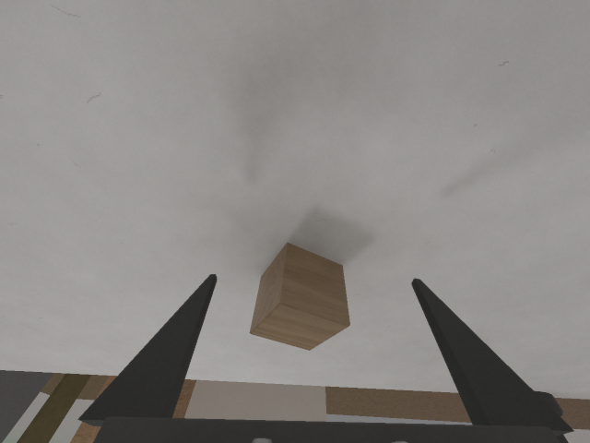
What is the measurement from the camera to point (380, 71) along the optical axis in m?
0.087

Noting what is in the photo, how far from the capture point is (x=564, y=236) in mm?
135

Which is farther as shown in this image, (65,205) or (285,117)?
(65,205)

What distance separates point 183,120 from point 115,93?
2.9 cm

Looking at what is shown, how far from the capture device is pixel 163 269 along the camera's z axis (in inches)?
7.07

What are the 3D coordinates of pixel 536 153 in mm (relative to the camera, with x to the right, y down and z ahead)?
(111, -31, 104)

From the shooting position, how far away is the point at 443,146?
104mm

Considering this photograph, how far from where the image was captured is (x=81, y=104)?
0.102 m

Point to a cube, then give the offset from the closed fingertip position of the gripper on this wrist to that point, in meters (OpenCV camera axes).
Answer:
(300, 299), offset (-0.006, 0.015, 0.014)

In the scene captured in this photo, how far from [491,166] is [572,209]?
0.195 feet

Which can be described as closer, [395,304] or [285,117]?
[285,117]

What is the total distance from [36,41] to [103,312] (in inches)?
9.46

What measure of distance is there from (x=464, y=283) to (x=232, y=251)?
173 mm

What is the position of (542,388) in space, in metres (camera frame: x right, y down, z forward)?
(0.334, 0.225, 0.306)

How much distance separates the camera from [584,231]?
0.431ft

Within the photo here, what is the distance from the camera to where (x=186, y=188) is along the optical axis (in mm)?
128

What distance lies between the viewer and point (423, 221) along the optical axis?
5.24 inches

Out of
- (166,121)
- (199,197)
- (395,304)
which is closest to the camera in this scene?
(166,121)
